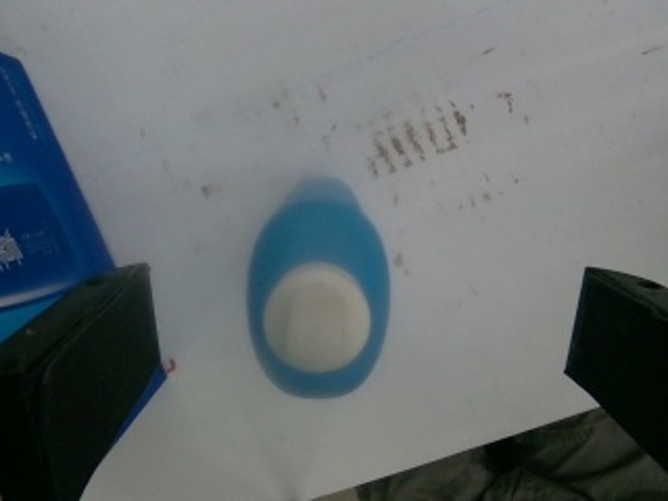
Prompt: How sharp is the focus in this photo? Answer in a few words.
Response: Somewhat soft and blurry.

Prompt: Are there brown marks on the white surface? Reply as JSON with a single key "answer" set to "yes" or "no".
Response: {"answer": "yes"}

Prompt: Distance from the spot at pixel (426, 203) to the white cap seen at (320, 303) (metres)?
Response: Straight line: 0.202 m.

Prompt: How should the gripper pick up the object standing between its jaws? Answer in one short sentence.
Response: Close the jaws gently on its opposite sides so it doesn't tip over or get squashed.

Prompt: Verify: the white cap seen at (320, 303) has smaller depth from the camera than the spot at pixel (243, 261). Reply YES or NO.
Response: YES

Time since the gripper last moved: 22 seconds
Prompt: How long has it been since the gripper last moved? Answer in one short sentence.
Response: It has been 22 seconds since the gripper last moved.

